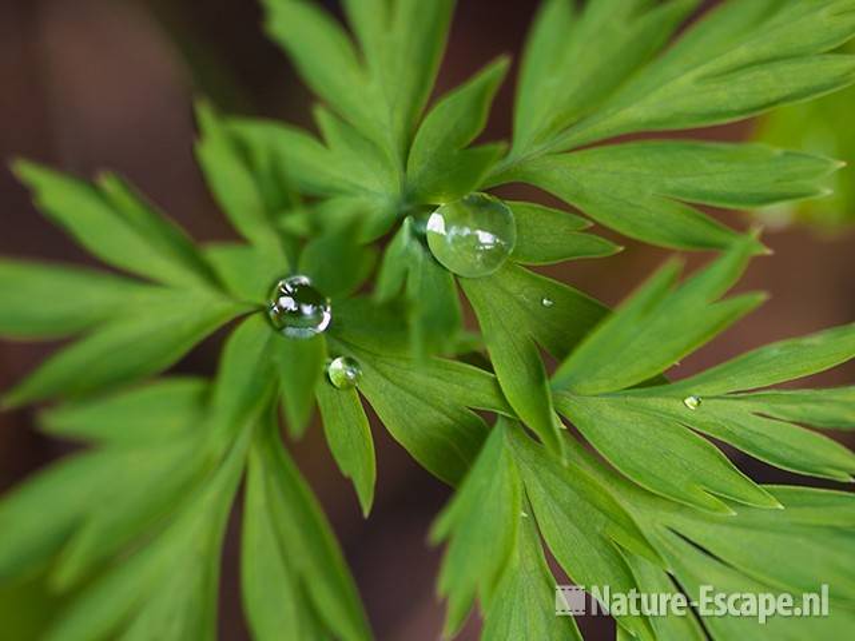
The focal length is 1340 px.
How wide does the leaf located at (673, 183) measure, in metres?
0.006m
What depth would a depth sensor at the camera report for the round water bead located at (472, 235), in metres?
0.074m
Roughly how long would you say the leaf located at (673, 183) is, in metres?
0.019m
